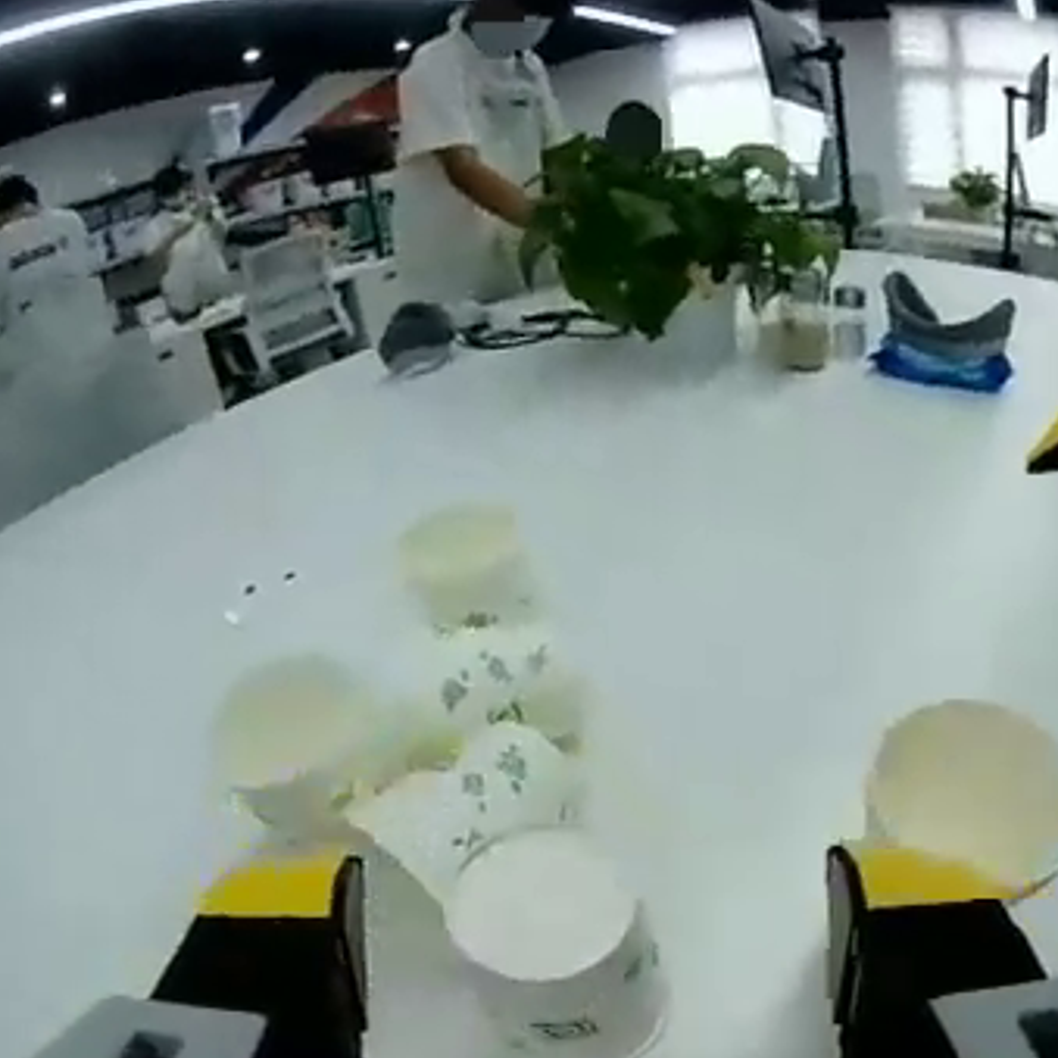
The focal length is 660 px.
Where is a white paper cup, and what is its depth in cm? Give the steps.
Location: (466, 566)
Opposite edges: (408, 580), (524, 557)
Size in the image = sqrt((524 - 408)^2 + (580 - 557)^2) = 118 px
True size: about 5.9 cm
Depth = focal length * true size / size in the image = 660 * 5.9 / 118 = 33.0 cm
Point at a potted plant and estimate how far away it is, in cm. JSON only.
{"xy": [653, 235], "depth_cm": 65.2}
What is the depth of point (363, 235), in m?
3.930
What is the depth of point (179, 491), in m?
0.683
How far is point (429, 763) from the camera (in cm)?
26.1
